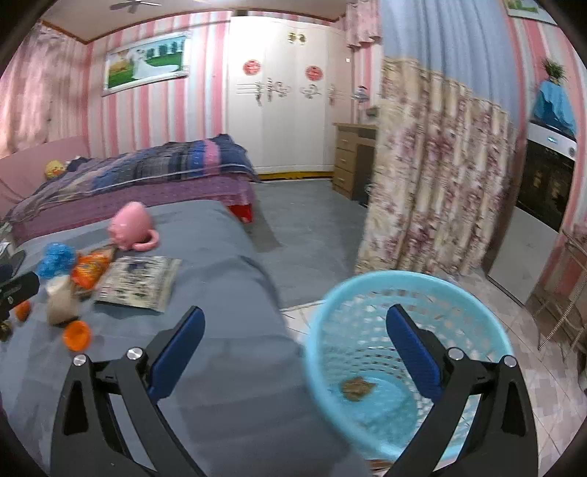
How far does point (x=284, y=67) lie from the point of view of this shot? [meters] Leave out the unit.

2.03

Of point (x=247, y=204) and point (x=178, y=78), which lies nearer to the camera?

point (x=247, y=204)

Find the depth of point (x=331, y=297). [meters] Leave out the unit.

0.24

Point (x=219, y=81) — depth? [meters] Leave out the unit.

2.34

Depth-wise, which is further back, point (x=225, y=170) or point (x=130, y=317)?

point (x=225, y=170)

